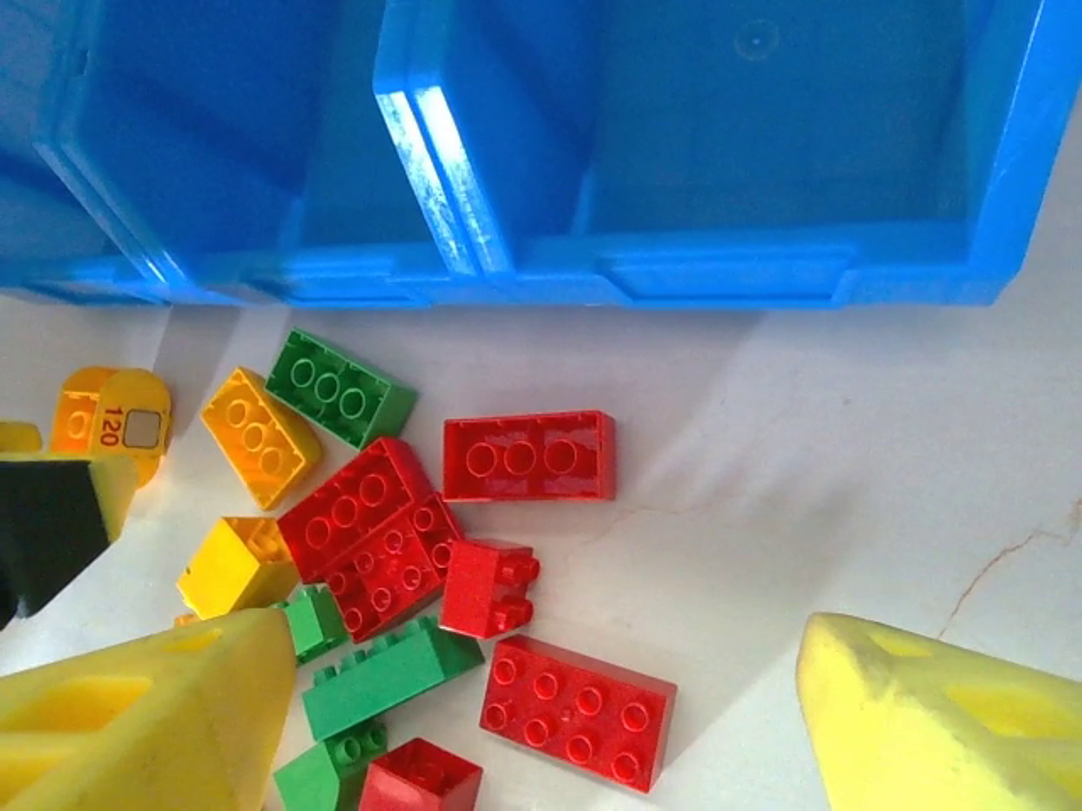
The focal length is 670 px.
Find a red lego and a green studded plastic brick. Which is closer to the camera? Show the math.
Red lego: pixel (599, 717), depth ≈ 22.2 cm
Green studded plastic brick: pixel (340, 392), depth ≈ 28.4 cm
Comparison: 22.2 < 28.4
Answer: red lego
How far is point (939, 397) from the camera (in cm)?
21.5
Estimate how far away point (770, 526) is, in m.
0.229
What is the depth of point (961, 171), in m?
0.181
